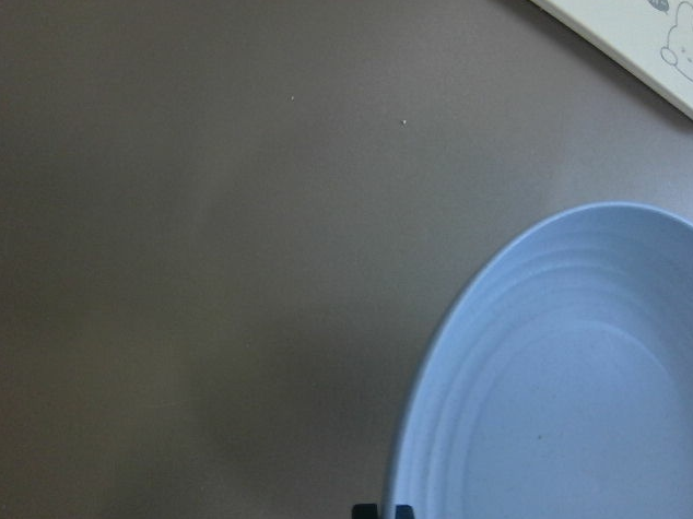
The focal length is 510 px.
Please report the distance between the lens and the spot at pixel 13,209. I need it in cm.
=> Close to 20.6 cm.
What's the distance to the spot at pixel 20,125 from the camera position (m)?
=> Its depth is about 0.209 m.
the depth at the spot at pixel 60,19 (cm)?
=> The camera is 21.9 cm from the spot at pixel 60,19.
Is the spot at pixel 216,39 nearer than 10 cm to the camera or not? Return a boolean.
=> false
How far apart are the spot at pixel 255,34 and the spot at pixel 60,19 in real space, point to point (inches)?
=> 3.3 in or so.
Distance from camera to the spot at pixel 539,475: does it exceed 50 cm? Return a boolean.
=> false
